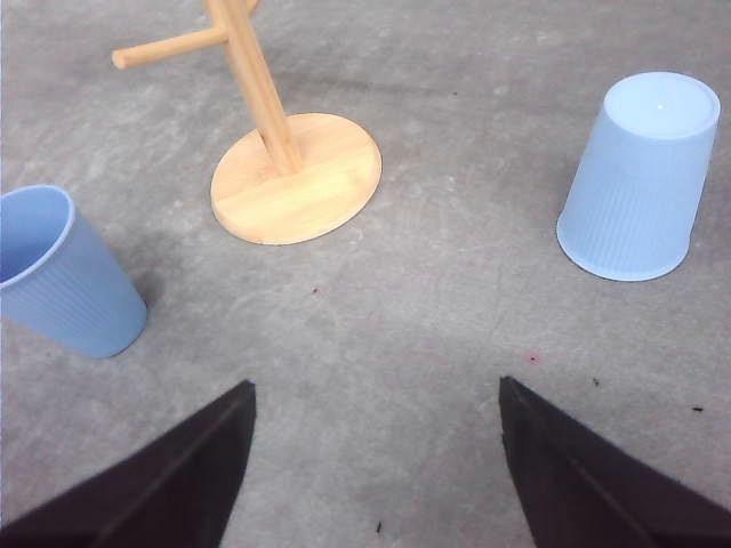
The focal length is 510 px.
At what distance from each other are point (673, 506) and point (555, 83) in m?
0.458

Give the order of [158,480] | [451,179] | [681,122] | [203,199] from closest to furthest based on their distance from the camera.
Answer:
1. [158,480]
2. [681,122]
3. [451,179]
4. [203,199]

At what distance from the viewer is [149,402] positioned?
1.146 feet

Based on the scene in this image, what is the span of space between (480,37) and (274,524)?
0.479m

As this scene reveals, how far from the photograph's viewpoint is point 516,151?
1.398ft

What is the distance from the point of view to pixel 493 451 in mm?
292

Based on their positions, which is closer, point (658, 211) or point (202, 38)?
point (658, 211)

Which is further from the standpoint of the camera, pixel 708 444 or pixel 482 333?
pixel 482 333

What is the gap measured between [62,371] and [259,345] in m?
0.149

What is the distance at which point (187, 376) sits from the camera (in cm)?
35.5

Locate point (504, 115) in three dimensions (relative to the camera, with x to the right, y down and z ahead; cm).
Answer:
(11.3, -13.8, 45.4)

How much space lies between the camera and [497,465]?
28.7cm

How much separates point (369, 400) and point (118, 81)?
19.97 inches

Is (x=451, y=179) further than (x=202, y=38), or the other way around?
(x=451, y=179)

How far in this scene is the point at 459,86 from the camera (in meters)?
0.490

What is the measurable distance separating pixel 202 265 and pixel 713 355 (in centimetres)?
35.7

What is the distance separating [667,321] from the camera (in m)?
0.319

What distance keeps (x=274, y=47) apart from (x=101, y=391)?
0.416m

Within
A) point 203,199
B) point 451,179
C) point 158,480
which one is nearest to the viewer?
point 158,480

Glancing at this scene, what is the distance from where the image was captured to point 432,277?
1.207 ft

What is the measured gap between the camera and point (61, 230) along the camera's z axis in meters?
0.352

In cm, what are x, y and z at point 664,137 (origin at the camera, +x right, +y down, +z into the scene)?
(14.7, -6.9, 26.4)

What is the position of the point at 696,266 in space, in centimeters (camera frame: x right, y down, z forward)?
(20.8, -0.4, 33.8)
